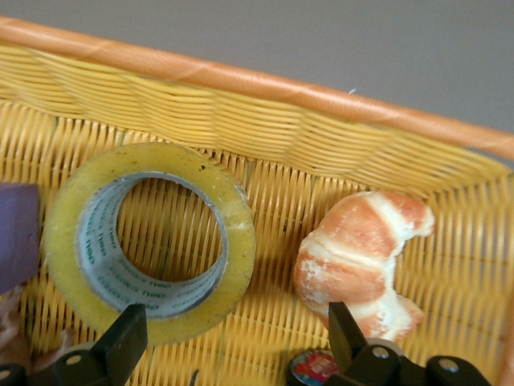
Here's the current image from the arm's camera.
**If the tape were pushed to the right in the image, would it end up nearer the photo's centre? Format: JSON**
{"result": "yes"}

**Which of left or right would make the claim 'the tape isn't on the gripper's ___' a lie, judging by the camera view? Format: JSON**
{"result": "left"}

